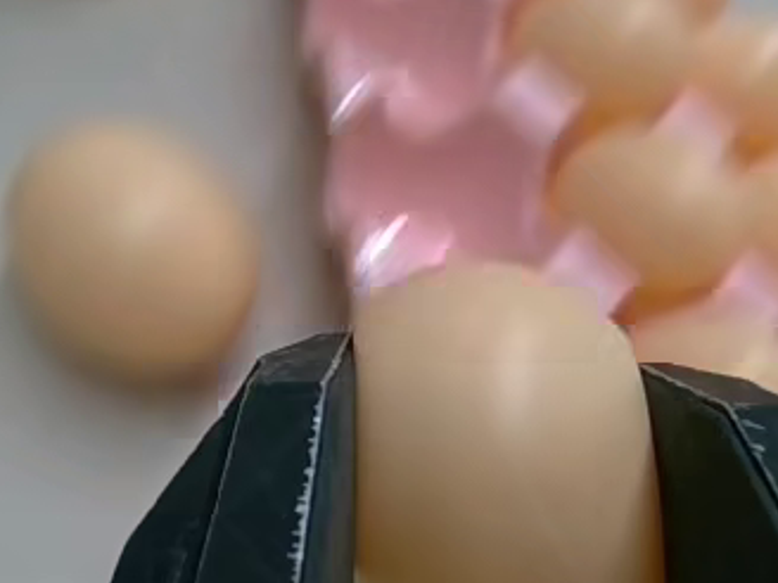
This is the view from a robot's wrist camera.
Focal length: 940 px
the egg at (x=131, y=242) grip opening: 49 mm
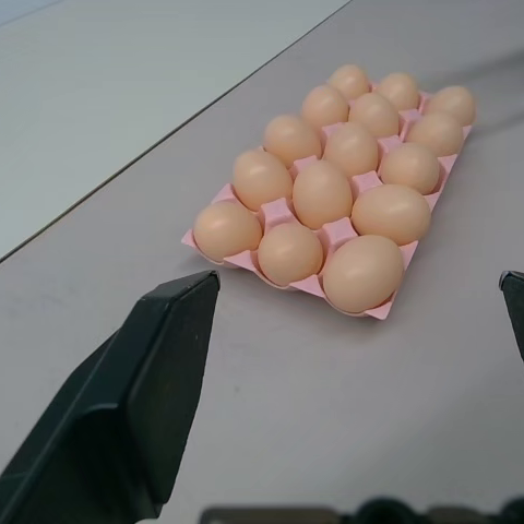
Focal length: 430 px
the corner egg at (x=393, y=212) grip opening: 45 mm
